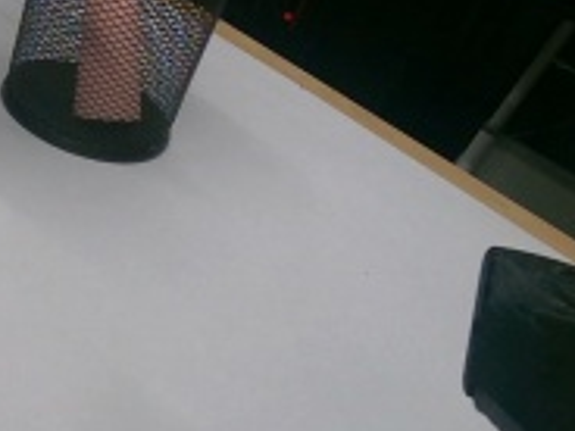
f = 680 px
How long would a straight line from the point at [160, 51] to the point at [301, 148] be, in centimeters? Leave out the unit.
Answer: 14.1
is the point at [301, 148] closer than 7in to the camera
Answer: Nope
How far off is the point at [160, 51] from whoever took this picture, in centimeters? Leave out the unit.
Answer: 27.4
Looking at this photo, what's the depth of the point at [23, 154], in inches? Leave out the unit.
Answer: 10.5
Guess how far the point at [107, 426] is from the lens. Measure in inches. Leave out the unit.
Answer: 7.1
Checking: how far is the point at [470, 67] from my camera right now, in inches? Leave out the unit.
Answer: 66.7
